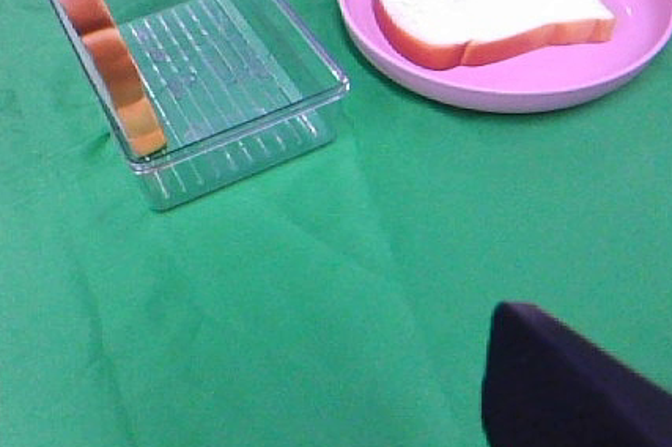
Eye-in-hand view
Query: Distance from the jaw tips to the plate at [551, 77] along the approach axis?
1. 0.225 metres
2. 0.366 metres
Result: 2
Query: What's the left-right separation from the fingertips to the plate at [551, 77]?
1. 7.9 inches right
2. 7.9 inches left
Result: 1
